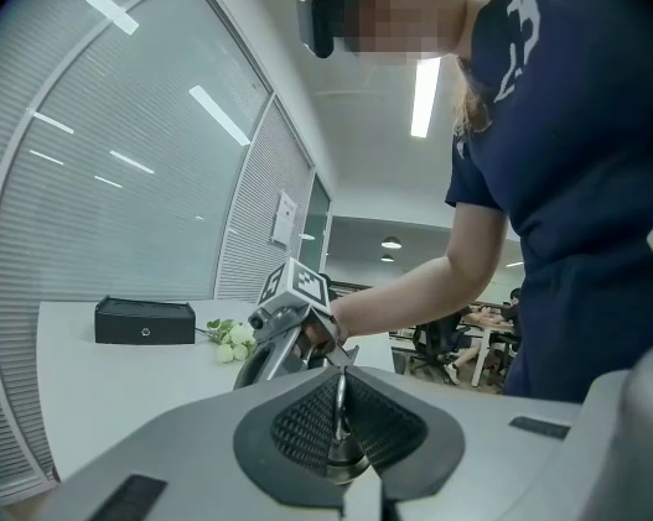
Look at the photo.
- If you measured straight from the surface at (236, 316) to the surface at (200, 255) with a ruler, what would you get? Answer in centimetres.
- approximately 44.8 cm
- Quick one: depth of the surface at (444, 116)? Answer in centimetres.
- approximately 189.6 cm
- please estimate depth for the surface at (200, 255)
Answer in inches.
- approximately 37.4 in
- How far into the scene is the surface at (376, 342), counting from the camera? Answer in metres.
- approximately 0.645 m
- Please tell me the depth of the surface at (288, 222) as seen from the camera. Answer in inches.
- approximately 72.9 in
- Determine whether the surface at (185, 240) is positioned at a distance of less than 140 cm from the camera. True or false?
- true
